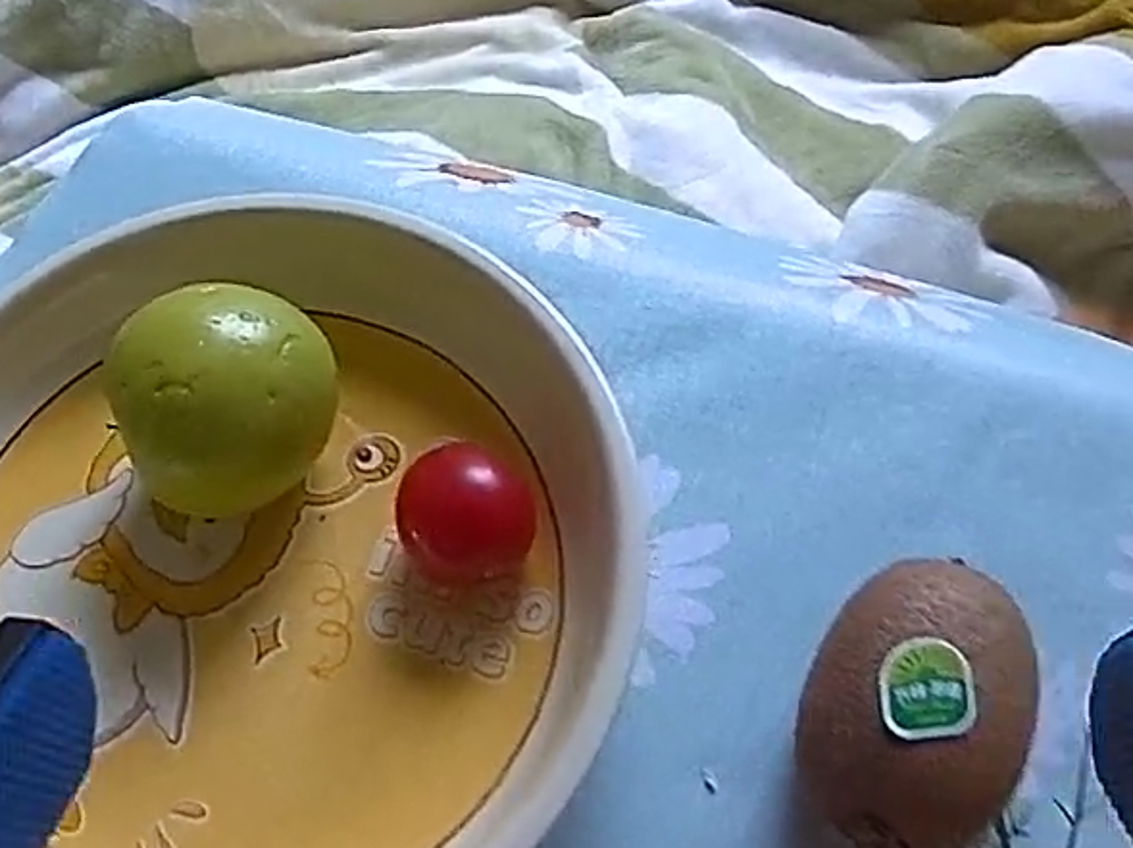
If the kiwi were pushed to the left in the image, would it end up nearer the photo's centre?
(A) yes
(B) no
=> A
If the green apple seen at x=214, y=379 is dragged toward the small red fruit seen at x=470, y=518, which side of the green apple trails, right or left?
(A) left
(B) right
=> A
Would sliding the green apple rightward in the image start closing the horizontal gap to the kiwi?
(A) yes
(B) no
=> A
